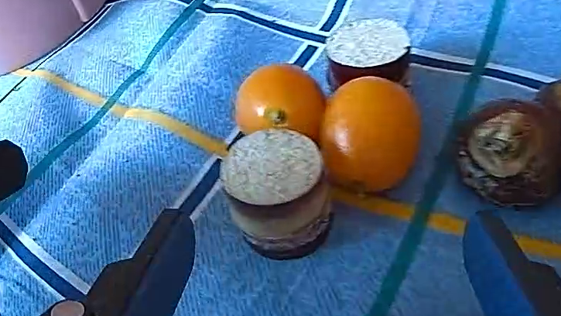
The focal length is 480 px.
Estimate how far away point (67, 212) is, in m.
0.165
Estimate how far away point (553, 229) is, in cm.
14.3
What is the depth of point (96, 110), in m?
0.212
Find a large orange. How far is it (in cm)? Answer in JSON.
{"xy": [369, 132], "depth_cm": 15.2}
